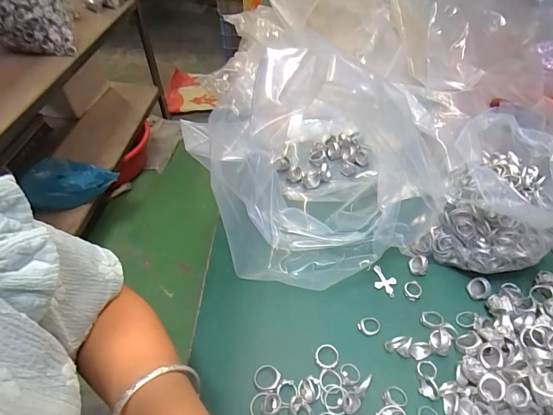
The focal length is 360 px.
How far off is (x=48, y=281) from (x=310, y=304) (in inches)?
10.39

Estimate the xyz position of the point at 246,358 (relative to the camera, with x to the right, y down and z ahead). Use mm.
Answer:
(-31, 162, 388)

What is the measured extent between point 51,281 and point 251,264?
0.830 ft

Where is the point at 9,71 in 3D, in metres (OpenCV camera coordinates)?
(-0.844, -0.430, 1.200)

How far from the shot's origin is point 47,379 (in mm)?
225

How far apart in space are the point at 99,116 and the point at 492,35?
1.472m

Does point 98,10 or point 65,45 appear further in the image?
point 98,10

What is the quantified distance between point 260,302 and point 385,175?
0.251 meters

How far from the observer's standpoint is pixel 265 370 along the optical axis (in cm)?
37.2

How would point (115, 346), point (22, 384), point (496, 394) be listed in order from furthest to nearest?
1. point (496, 394)
2. point (115, 346)
3. point (22, 384)

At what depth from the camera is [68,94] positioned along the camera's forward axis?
61.46 inches

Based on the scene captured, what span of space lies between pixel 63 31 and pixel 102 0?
341mm

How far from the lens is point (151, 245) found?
137.7 centimetres

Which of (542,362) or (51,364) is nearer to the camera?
(51,364)

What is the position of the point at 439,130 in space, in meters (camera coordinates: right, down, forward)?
(0.231, -0.109, 0.493)

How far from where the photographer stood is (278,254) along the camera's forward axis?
18.25 inches

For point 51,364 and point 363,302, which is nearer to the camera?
point 51,364

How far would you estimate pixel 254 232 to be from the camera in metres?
0.469

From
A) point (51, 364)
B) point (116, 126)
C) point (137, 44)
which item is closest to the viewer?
point (51, 364)

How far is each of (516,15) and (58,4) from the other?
1223 millimetres

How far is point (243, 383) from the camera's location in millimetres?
375

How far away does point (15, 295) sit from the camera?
22.0cm

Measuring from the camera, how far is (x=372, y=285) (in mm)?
439
